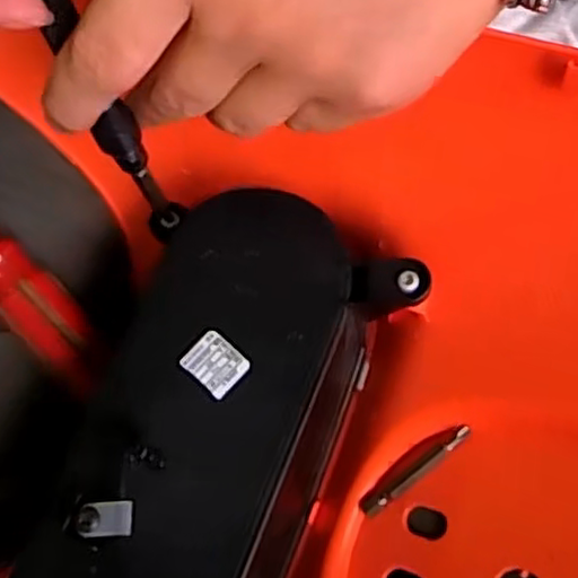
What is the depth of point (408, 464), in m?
0.277
